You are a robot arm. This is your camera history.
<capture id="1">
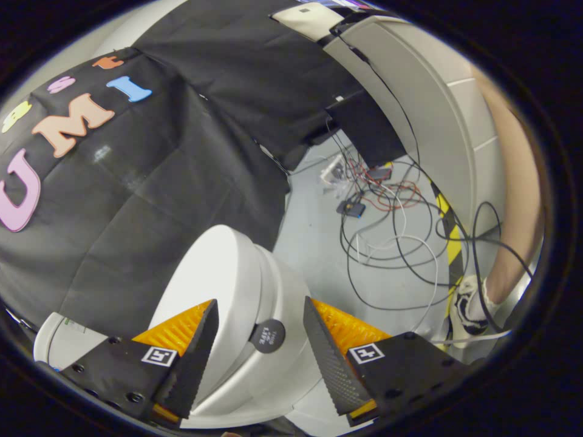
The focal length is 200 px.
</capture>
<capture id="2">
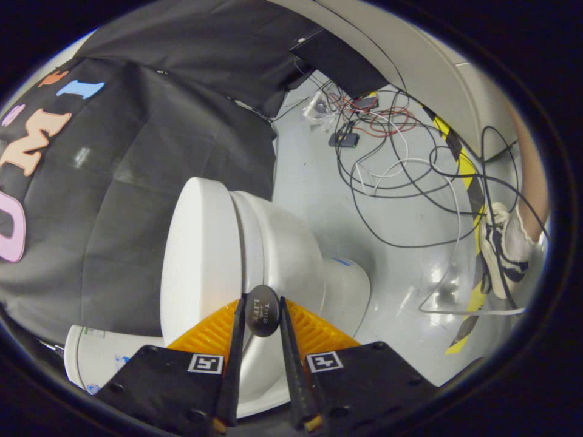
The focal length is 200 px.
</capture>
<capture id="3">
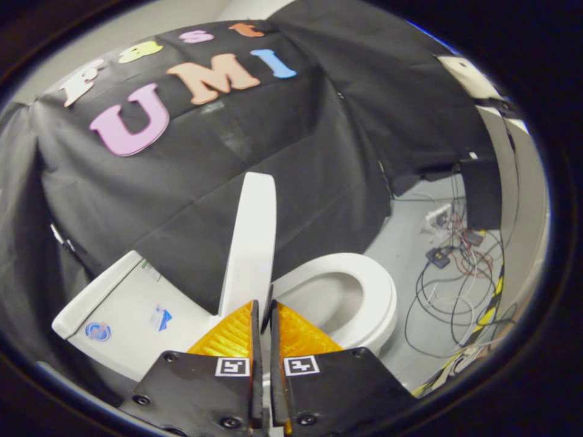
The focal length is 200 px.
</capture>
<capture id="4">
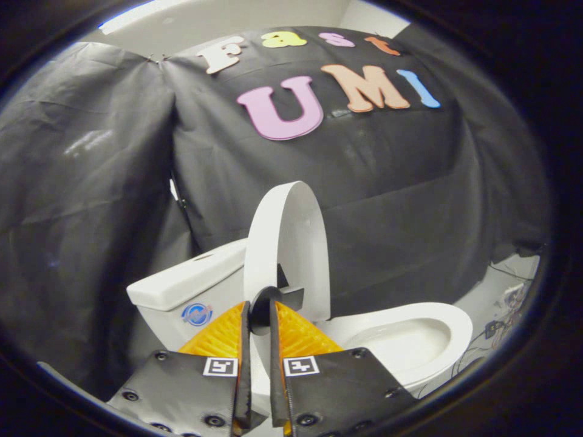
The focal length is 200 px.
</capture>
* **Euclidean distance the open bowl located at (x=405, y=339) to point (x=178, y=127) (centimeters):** 106.5
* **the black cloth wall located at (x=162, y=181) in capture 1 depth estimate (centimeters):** 63.6
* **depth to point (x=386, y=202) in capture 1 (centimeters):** 56.8
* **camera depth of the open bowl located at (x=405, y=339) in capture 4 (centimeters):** 28.9
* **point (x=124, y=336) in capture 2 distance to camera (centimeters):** 26.6
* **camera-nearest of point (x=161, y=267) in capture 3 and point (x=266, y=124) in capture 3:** point (x=161, y=267) in capture 3
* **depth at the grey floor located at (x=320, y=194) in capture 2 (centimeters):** 60.7
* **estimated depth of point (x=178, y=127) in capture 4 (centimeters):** 63.9
